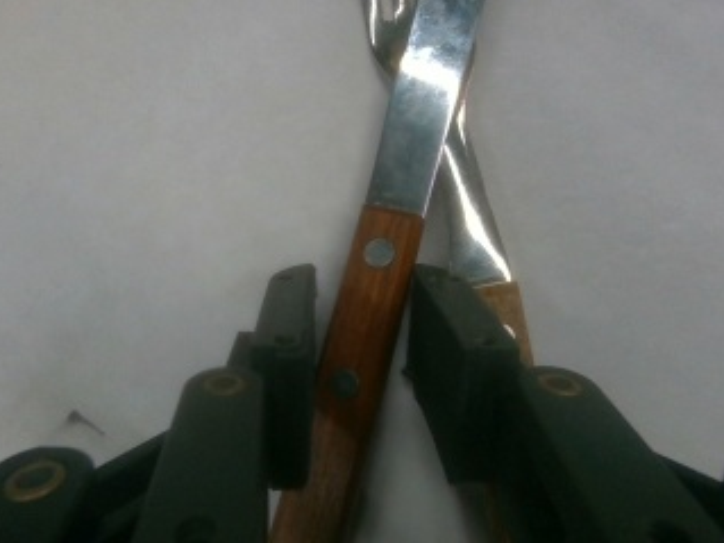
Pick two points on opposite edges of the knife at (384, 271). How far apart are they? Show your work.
Real size ≈ 1.1 cm
Endpoints: (347, 262), (409, 278)
Size in the image = √((409 - 347)² + (278 - 262)²) = 64 px
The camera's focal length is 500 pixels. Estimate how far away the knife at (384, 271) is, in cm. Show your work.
Distance from the camera = focal length × real size / size in the image = 500 × 1.1 / 64 = 8.6 cm
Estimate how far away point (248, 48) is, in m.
0.12
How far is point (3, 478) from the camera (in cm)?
5.4
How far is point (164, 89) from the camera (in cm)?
11.9
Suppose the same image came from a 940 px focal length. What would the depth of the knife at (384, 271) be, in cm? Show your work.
Distance from the camera = focal length × real size / size in the image = 940 × 1.1 / 64 = 16.2 cm
